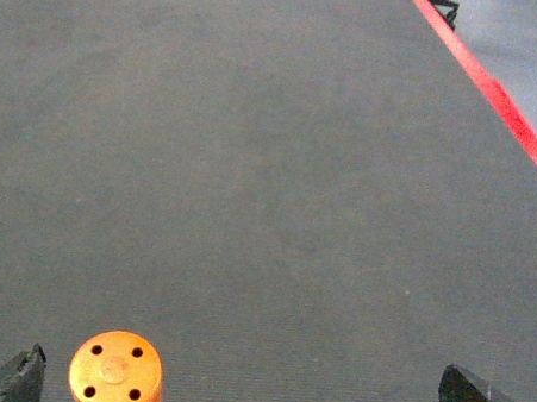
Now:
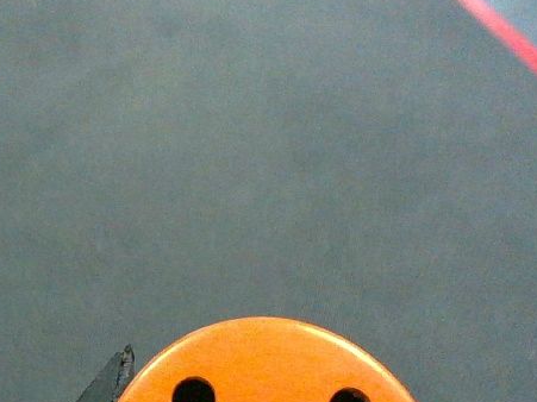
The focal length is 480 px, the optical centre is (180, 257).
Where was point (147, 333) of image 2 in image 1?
[111, 264]
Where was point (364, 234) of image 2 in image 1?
[294, 199]
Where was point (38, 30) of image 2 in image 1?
[34, 15]
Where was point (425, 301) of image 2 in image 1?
[333, 250]
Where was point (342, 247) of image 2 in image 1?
[274, 208]
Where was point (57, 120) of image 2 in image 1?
[48, 96]
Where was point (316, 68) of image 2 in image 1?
[277, 61]
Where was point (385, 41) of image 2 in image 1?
[342, 39]
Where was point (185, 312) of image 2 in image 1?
[142, 250]
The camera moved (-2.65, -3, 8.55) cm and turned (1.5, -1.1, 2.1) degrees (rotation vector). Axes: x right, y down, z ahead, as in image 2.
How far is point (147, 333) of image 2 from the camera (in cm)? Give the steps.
In image 1: (111, 264)
Lens distortion: small
Corrected for the turn = (111, 264) rotated by (-1.5, 1.1, -2.1) degrees = (121, 279)
Parallax in y = 279 − 333 = -54 px
Pixels from centre = 279 − 257 = 22 px
Depth = (focal length × move down − pixels from centre × move ahead) / parallax = (480 × (-3) − 22 × 8.55) / (-54) = (-1440 − 188.1) / (-54) = -1628.1 / (-54) = 30.1 cm
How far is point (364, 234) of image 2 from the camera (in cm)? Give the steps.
In image 1: (294, 199)
Lens distortion: small
Corrected for the turn = (294, 199) rotated by (-1.5, 1.1, -2.1) degrees = (301, 207)
Parallax in x = 301 − 364 = -63 px
Pixels from centre = 301 − 180 = 121 px
Depth = (focal length × move right − pixels from centre × move ahead) / parallax = (480 × (-2.65) − 121 × 8.55) / (-63) = (-1272 − 1034.55) / (-63) = -2306.55 / (-63) = 36.6 cm
